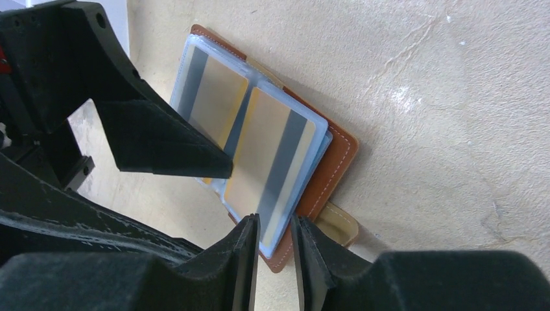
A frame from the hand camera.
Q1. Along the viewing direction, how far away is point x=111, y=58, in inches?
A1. Its depth is about 5.8 in.

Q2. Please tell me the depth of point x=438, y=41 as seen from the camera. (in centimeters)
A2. The camera is 11.9 cm from point x=438, y=41.

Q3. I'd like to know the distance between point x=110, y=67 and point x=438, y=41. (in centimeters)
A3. About 16.2 cm, straight-line.

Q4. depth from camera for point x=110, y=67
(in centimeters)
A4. About 15.0 cm.

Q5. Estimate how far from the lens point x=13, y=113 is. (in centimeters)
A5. 12.2 cm from the camera.

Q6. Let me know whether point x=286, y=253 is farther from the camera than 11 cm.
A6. Yes.

